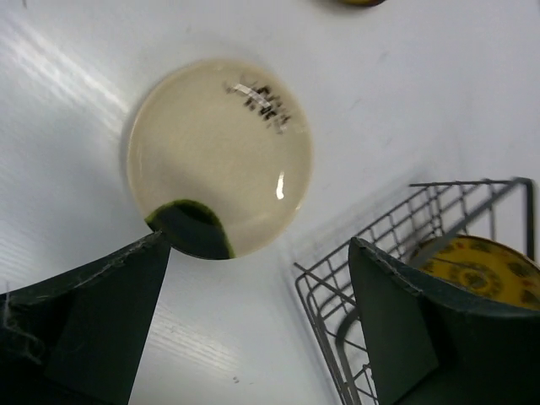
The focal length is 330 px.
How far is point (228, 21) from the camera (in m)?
0.26
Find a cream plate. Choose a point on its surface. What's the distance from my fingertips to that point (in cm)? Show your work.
Where the fingertips would meet: at (256, 242), depth ≈ 14.9 cm
Cream plate: at (219, 156), depth ≈ 27.6 cm
Forward = object depth - fingertip depth = 27.6 - 14.9 = 12.7 cm
Right of the fingertips ≈ -3.6 cm
Down from the fingertips ≈ -5.7 cm
Distance = sqrt(forward^2 + right^2 + down^2) = sqrt(12.7^2 + (-3.6)^2 + (-5.7)^2) = 14.4 cm
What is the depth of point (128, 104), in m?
0.24
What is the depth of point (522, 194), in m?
0.56
